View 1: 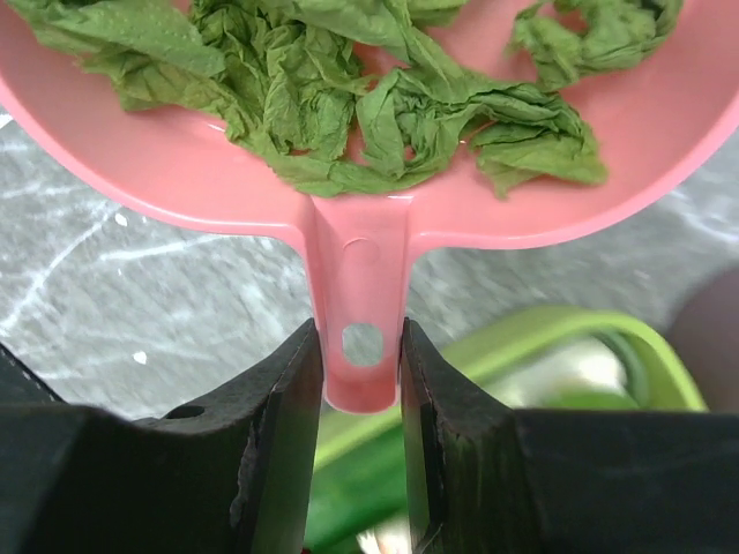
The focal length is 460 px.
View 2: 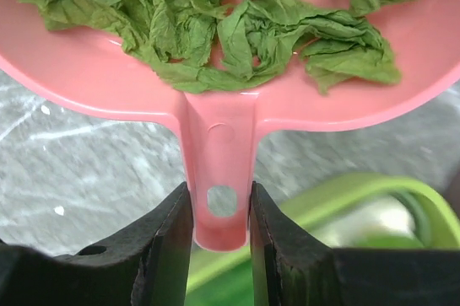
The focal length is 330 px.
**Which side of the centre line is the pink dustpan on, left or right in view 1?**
Right

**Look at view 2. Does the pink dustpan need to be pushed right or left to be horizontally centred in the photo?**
Left

